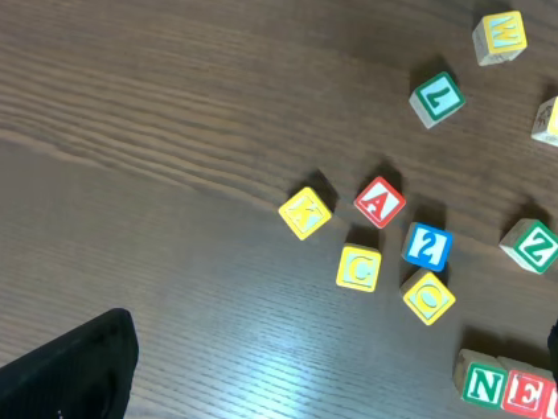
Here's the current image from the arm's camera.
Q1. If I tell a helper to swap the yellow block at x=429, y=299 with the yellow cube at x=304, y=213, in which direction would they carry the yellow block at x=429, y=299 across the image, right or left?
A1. left

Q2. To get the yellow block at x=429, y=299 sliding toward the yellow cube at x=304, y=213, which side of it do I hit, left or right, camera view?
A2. right

